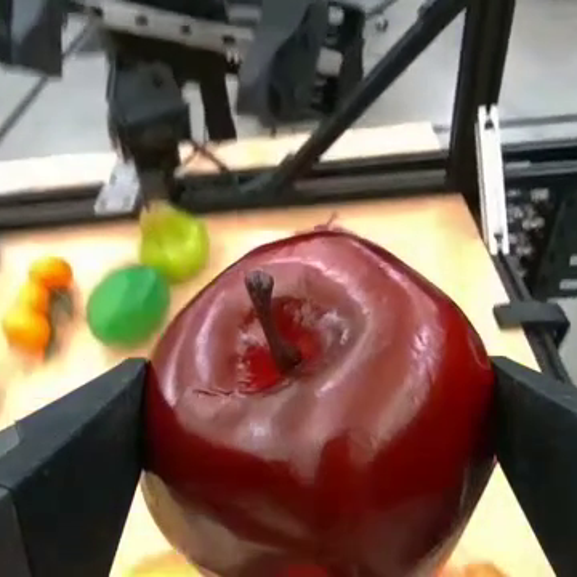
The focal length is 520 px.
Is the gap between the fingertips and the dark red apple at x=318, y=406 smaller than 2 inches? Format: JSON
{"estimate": true}
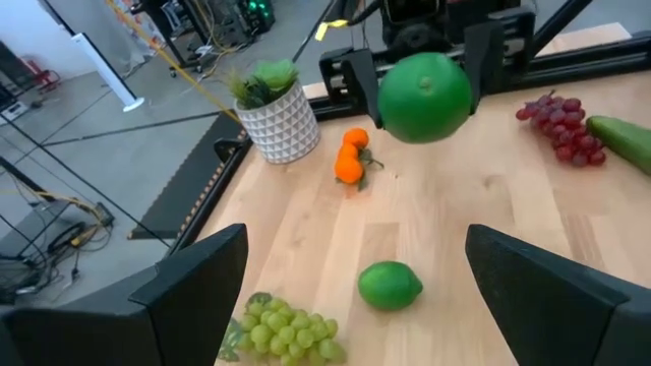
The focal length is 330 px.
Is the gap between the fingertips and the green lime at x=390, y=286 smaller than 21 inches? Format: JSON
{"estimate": true}
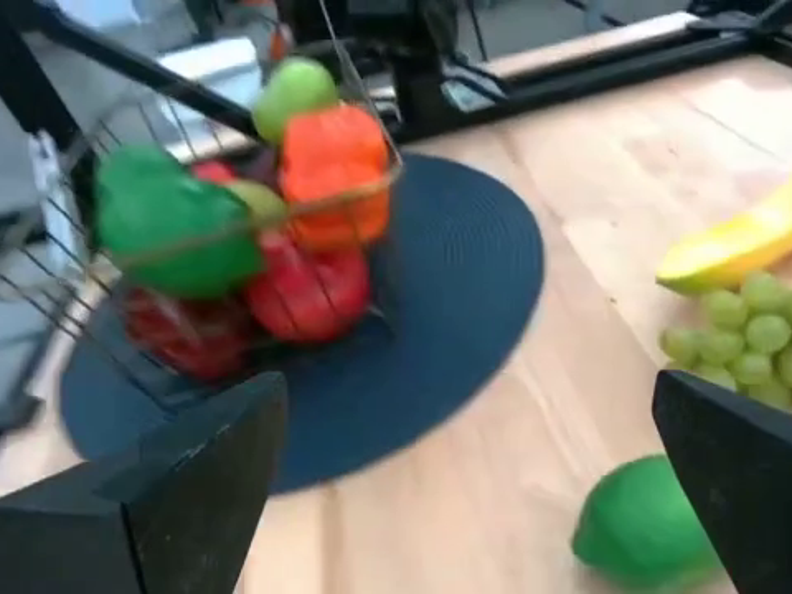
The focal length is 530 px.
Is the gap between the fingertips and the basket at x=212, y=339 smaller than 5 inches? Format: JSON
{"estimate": false}
